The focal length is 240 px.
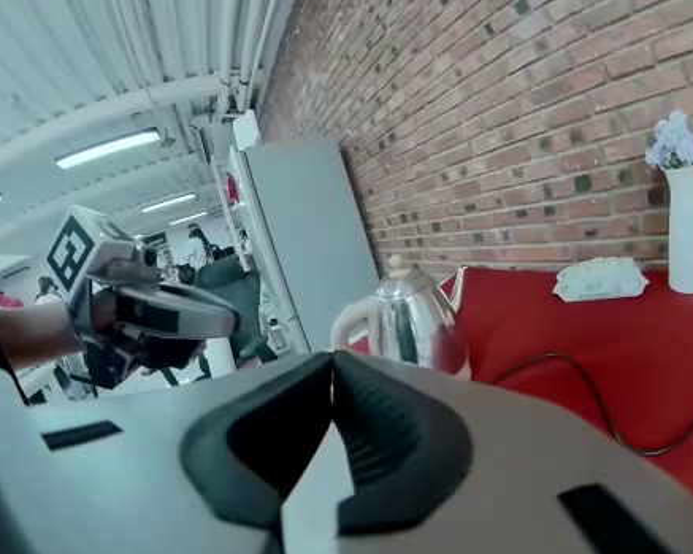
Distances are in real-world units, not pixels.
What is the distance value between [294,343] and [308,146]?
100.9cm

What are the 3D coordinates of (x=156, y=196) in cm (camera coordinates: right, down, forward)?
(-375.6, -147.2, 372.4)

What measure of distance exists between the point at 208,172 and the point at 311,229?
3.973 m

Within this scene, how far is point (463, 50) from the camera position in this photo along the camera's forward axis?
483 mm

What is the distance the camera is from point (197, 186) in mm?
4050

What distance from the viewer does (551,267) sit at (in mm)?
593

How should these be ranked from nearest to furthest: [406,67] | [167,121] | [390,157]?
[406,67] < [390,157] < [167,121]

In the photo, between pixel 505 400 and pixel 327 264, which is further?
pixel 327 264

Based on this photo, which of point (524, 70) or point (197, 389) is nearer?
point (197, 389)

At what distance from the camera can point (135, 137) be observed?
173.0cm

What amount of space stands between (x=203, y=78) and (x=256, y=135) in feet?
5.647

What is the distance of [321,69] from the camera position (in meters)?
1.073

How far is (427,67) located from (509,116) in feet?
1.129

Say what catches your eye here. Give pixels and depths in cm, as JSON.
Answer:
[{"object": "kettle", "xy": [411, 318], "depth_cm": 36.8}]

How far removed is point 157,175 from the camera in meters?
3.252

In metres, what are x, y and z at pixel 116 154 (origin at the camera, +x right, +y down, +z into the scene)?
(-3.472, -1.698, 2.387)

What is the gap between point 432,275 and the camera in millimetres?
1061

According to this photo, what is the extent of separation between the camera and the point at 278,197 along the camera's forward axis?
1047 mm
